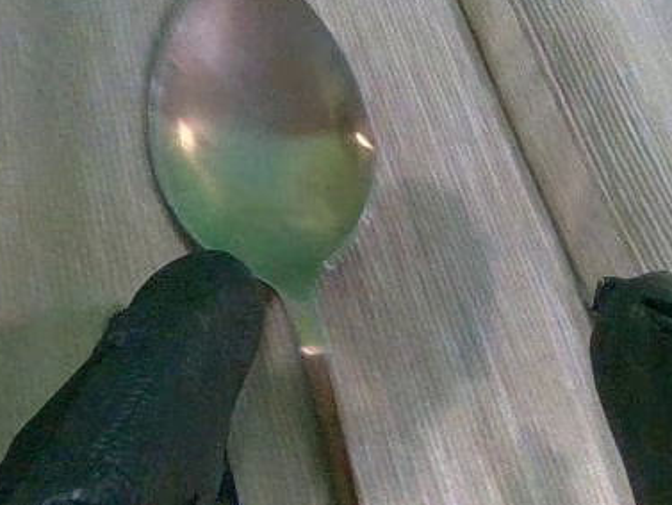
### Please tell me the depth of the point at (198, 248) as seen from the camera. (Unit: cm)
13.9 cm

### Tell me the distance from the camera to the spoon near (262, 152). (Unit: cm)
14.2 cm

### Tell me how far it is between the point at (177, 54) and the spoon near (262, 152). (Unit: cm)
3.1 cm

### Say the depth of the point at (587, 482). (Unit: cm)
13.8 cm

### What's the length of the vector from the point at (498, 402) to the point at (97, 202) in cm?
8.7 cm

### Compute the depth of the point at (97, 202) in camera coordinates. (Unit: cm)
14.2 cm

### Need depth of the point at (177, 54) from the camera. (Unit: cm)
15.2 cm

